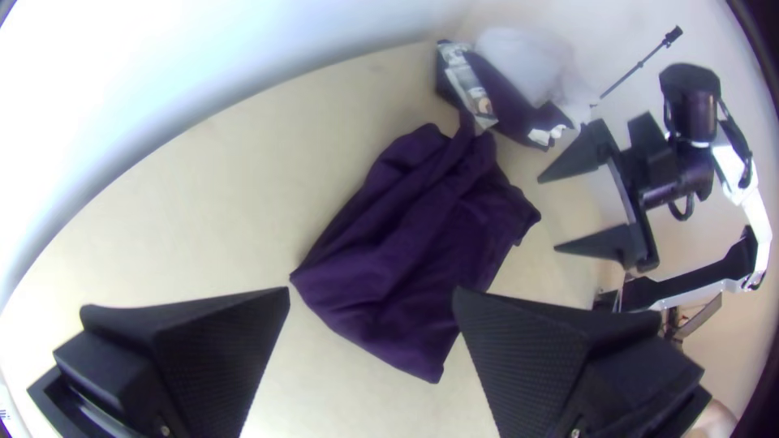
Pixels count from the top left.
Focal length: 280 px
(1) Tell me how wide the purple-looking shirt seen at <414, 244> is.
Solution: 18.2 cm
